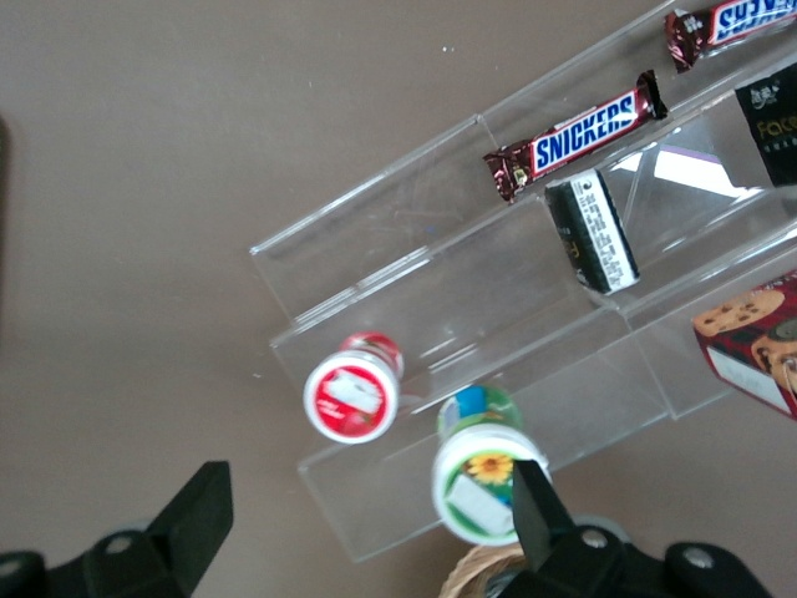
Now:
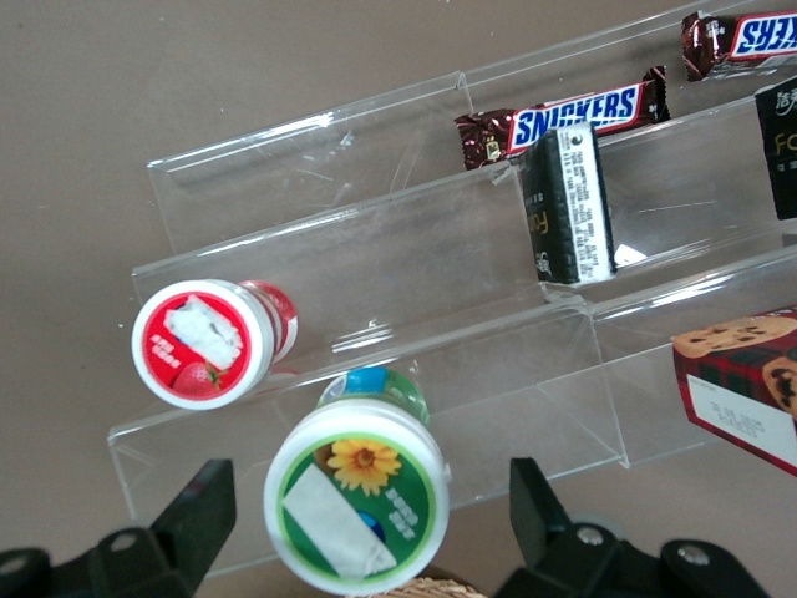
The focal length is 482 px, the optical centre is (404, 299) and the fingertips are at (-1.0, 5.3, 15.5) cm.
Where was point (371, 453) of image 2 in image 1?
[494, 461]
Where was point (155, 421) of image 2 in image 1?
[331, 453]
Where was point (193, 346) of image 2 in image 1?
[349, 403]
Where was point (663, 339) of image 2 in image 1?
[685, 319]
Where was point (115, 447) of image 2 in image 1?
[307, 475]
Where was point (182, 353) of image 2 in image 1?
[342, 408]
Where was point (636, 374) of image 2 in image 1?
[671, 344]
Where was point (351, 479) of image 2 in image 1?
[485, 478]
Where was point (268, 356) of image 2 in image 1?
[398, 397]
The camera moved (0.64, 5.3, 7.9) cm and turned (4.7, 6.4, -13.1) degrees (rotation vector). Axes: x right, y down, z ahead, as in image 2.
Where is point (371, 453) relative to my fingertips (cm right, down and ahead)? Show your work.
Same point in image 1: (494, 461)
Lens distortion: small
Corrected for the turn = (494, 461) rotated by (-4.7, -6.4, 13.1) degrees = (397, 515)
Disparity in y = 515 - 453 = 62 px
Pixels from centre = 515 - 299 = 216 px
Depth = (focal length * move down - pixels from centre * move ahead) / disparity = (482 * 5.3 - 216 * 7.9) / 62 = (2554.6 - 1706.4) / 62 = 848.2 / 62 = 13.7 cm
Right of the camera = (x - centre x) * depth / focal length = (371 - 404) * 13.7 / 482 = -0.9 cm
Down from the camera = (y - centre y) * depth / focal length = (453 - 299) * 13.7 / 482 = 4.4 cm
From the fingertips = (right, down, depth) - fingertips = (-0.9, 4.4, 13.7) - (-1.0, 5.3, 15.5) = (0.1, -0.9, -1.8) cm
Would closing now pinch that exact spot? maybe
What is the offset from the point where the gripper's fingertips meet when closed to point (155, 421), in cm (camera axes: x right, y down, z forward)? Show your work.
Same point in image 1: (331, 453)
Lens distortion: small
Corrected for the turn = (331, 453) rotated by (-4.7, -6.4, 13.1) degrees = (232, 474)
Disparity in x = 232 - 155 = 77 px
Pixels from centre = 232 - 404 = -172 px
Depth = (focal length * move right - pixels from centre * move ahead) / disparity = (482 * 0.64 - (-172) * 7.9) / 77 = (308.48 - (-1358.8)) / 77 = 1667.28 / 77 = 21.7 cm
Right of the camera = (x - centre x) * depth / focal length = (155 - 404) * 21.7 / 482 = -11.2 cm
Down from the camera = (y - centre y) * depth / focal length = (421 - 299) * 21.7 / 482 = 5.5 cm
From the fingertips = (right, down, depth) - fingertips = (-11.2, 5.5, 21.7) - (-1.0, 5.3, 15.5) = (-10.2, 0.2, 6.2) cm
Would closing now pinch that exact spot? no
